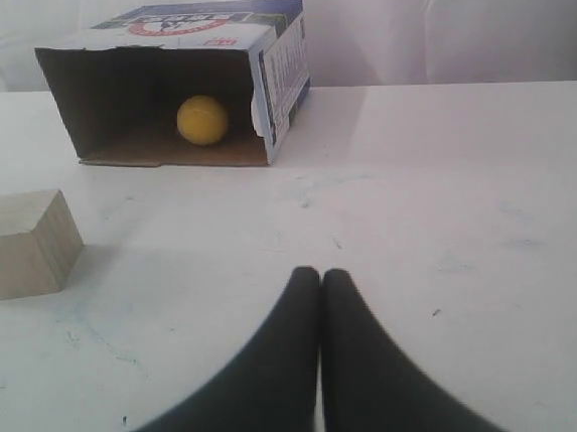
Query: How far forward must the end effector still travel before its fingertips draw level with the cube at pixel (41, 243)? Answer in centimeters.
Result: 24.0 centimeters
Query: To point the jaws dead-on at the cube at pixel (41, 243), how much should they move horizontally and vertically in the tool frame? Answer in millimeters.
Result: Left 210 millimeters; down 114 millimeters
